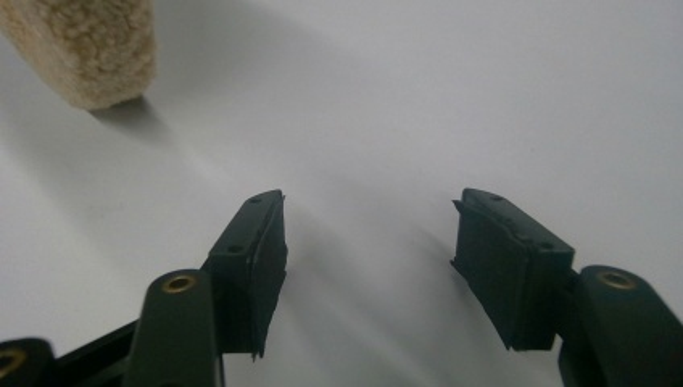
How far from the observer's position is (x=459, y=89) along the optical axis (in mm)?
159

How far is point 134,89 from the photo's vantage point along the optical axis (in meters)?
0.140

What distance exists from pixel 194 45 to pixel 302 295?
0.139 m

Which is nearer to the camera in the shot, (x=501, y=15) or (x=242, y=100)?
(x=242, y=100)

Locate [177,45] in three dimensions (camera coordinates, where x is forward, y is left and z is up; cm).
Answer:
(17.6, 8.2, 7.5)

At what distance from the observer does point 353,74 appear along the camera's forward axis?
0.164 m

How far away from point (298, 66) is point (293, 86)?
1.3cm

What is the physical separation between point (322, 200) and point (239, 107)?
0.199 feet

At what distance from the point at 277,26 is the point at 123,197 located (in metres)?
0.115

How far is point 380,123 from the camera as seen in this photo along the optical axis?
5.83 inches

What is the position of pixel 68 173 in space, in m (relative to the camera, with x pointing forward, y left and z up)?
(0.137, 0.107, 0.008)

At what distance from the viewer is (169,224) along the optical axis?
0.125 meters

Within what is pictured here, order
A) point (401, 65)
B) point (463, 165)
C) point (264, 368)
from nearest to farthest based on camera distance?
point (264, 368) → point (463, 165) → point (401, 65)

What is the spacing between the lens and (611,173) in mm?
135

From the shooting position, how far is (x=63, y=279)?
115 mm

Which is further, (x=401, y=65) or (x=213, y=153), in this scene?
(x=401, y=65)

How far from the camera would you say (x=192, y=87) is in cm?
16.0

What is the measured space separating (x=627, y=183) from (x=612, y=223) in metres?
0.021

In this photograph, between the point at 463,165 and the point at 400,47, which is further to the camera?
the point at 400,47

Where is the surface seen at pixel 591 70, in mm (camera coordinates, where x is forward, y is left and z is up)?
(167, -121, 60)

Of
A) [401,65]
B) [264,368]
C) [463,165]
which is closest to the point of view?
[264,368]

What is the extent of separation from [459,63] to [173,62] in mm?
139

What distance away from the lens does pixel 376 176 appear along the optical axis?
13.4 cm
